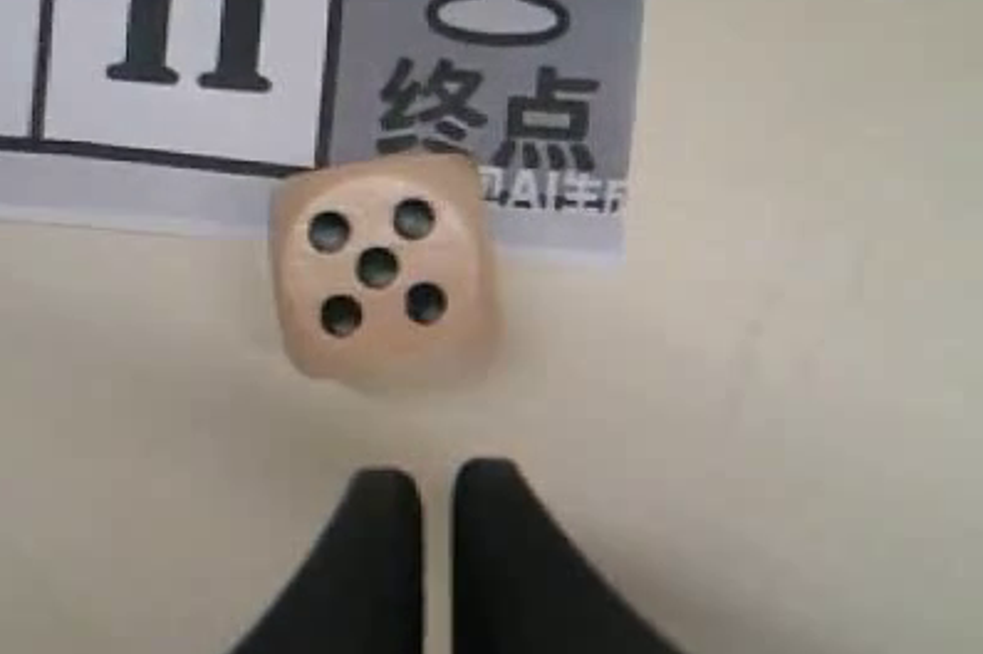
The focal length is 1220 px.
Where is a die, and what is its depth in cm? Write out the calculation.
Pixel: (380, 246)
Edge pixels: (273, 284), (495, 259)
Span in the image = √((495 − 273)² + (284 − 259)²) = 223 px
Real span ≈ 3.0 cm
Distance = focal length × real span ÷ span in the image = 1220 × 3.0 ÷ 223 = 16.4 cm
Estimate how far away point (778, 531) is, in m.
0.188
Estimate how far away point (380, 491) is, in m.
0.109
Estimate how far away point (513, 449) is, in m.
0.190
